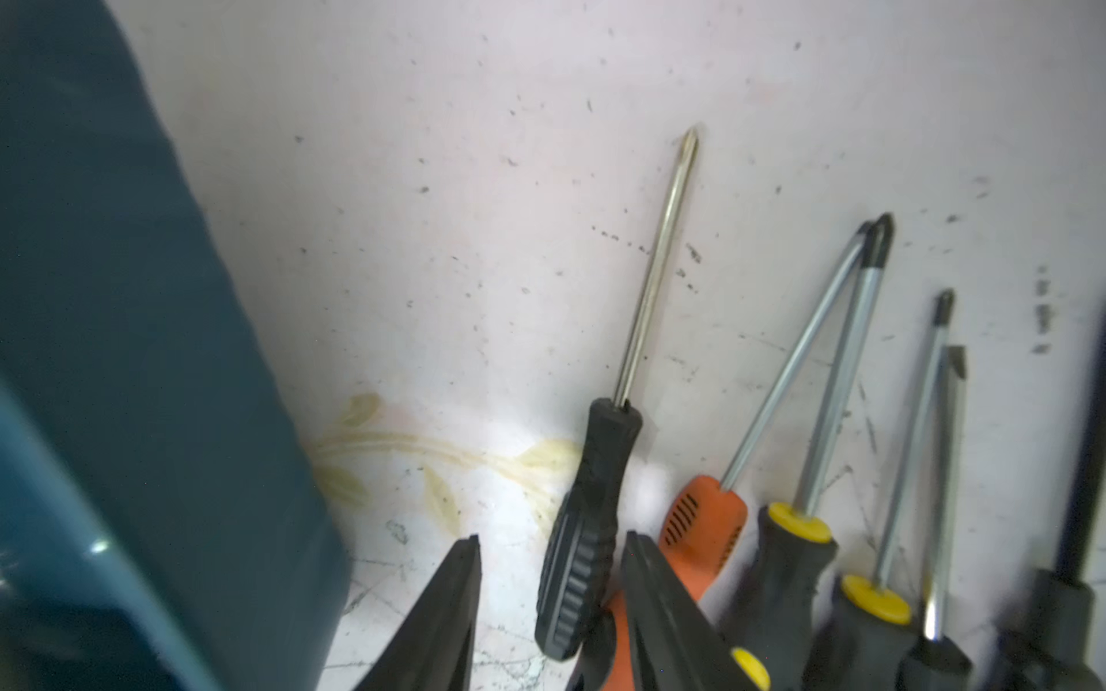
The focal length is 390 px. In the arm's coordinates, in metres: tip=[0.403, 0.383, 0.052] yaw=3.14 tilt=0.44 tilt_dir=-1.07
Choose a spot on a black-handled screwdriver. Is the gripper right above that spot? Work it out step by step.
Black-handled screwdriver: at (589, 521)
Going straight down, the gripper lands at: (563, 520)
Gap right in the picture ≈ 0.007 m
Gap up in the picture ≈ 0.002 m
Picture right, in the arm's axes = (cos(yaw), sin(yaw)) = (cos(3.14), sin(3.14)) = (-1.000, 0.002)
Picture up, in the arm's axes = (-sin(yaw), cos(yaw)) = (-0.002, -1.000)
Move = gap right * picture right + gap up * picture up = 0.007 * (-1.000, 0.002) + 0.002 * (-0.002, -1.000) = (-0.007, -0.002) m
New position = tip + move = (0.403, 0.383) + (-0.007, -0.002) = (0.396, 0.381) m
Distance to move = sqrt((-0.007)^2 + (-0.002)^2) = 0.007 m
Lined up (within 0.02 m)? 0.007 < 0.02, so yes
